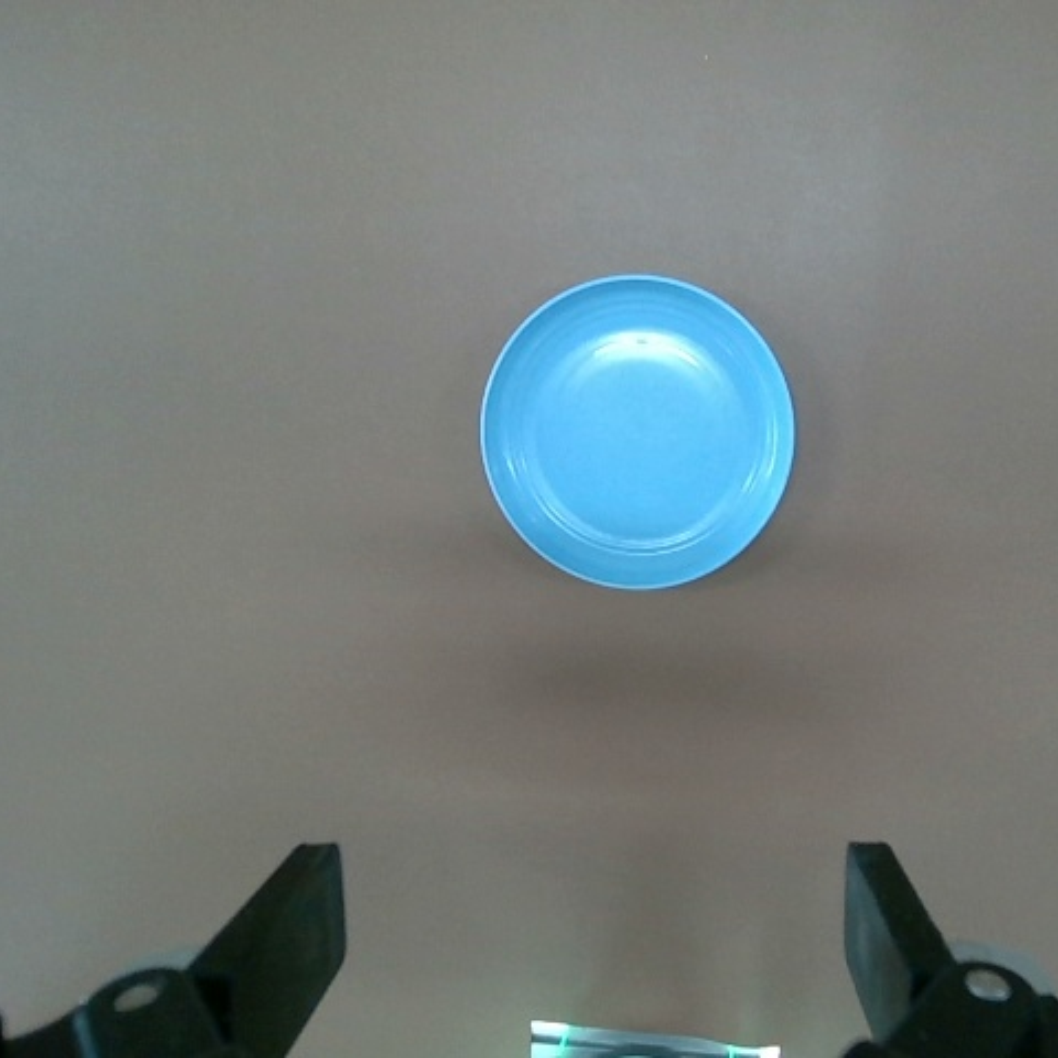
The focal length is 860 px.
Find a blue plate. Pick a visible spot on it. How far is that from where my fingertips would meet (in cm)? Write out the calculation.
Where the fingertips would meet: pixel (596, 861), depth ≈ 16.4 cm
Blue plate: pixel (635, 406), depth ≈ 55.0 cm
Ahead = object depth − fingertip depth = 55.0 − 16.4 = 38.6 cm
Right of the fingertips ≈ 0.1 cm
Down from the fingertips ≈ -14.7 cm
Total distance = √(ahead² + right² + down²) = √(38.6² + 0.1² + (-14.7)²) = 41.3 cm
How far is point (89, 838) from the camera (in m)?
0.647
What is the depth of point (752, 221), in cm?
52.8
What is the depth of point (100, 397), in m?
0.571
